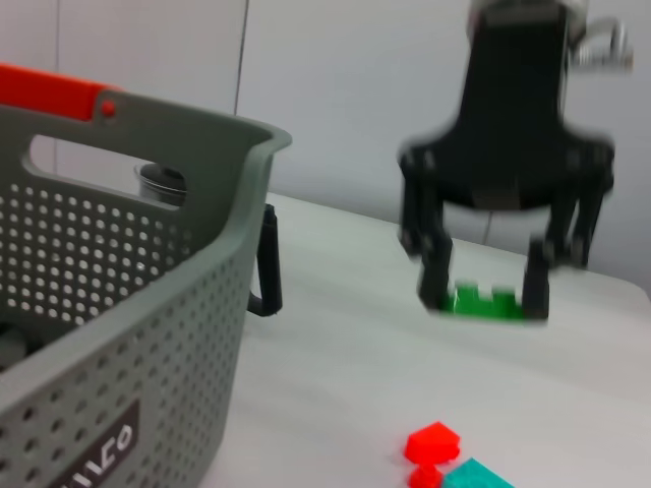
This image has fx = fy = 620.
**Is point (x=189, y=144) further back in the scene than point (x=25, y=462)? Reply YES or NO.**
YES

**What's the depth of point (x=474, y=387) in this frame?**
approximately 49.4 centimetres

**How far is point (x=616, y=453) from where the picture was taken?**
approximately 44.4 centimetres

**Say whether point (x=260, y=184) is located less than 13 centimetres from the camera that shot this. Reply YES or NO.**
NO

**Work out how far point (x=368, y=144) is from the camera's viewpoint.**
approximately 86.8 centimetres

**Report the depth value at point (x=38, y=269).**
approximately 40.9 centimetres

